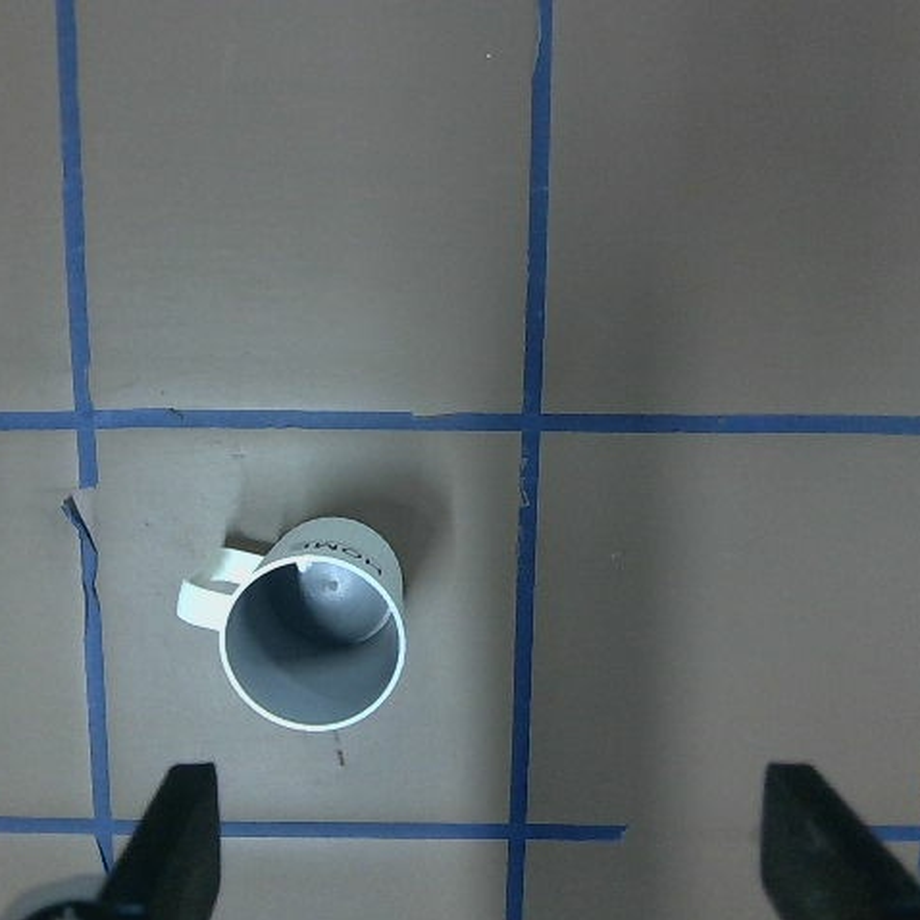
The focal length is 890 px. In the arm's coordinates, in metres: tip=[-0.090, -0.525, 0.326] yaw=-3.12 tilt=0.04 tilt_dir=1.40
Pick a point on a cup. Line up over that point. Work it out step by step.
Cup: at (305, 616)
Where the gripper would land: (443, 481)
Gap right in the image ≈ -0.078 m
Gap up in the image ≈ -0.077 m
Image right, in the arm's axes = (cos(yaw), sin(yaw)) = (cos(-3.12), sin(-3.12)) = (-1.000, -0.022)
Image up, in the arm's axes = (-sin(yaw), cos(yaw)) = (0.022, -1.000)
Move = gap right × image right + gap up × image up = -0.078 × (-1.000, -0.022) + (-0.077) × (0.022, -1.000) = (0.076, 0.079) m
Goal = tip + move = (-0.090, -0.525) + (0.076, 0.079) = (-0.014, -0.446) m
Length of the move = √(0.076² + 0.079²) = 0.110 m
Lined up before moving (within 0.02 m)? 0.110 ≥ 0.02, so no
